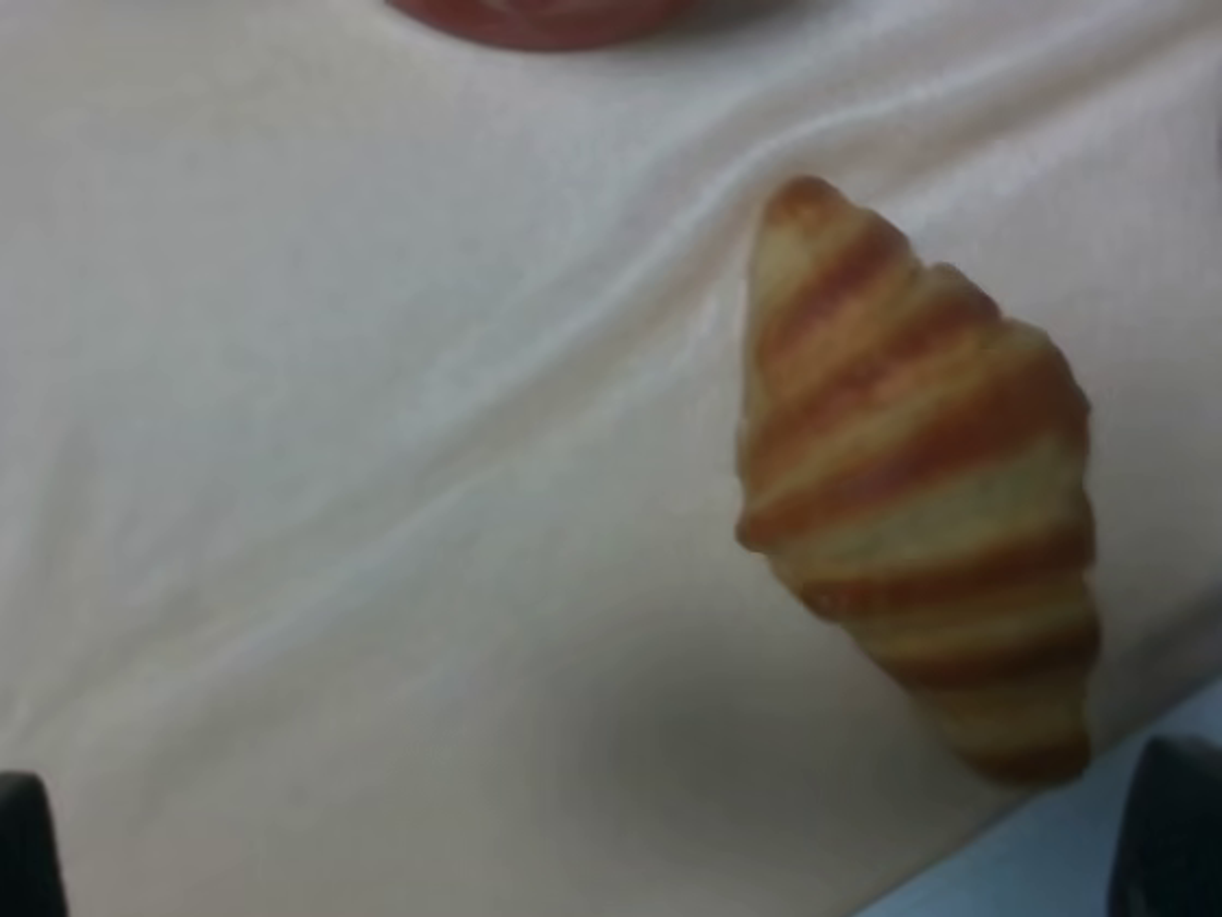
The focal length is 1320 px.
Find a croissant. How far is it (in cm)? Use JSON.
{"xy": [913, 426], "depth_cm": 29.1}
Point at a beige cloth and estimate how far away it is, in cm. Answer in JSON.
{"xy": [284, 339], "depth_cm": 32.0}
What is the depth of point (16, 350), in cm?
31.1
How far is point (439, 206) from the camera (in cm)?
32.4
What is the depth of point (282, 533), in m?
0.321
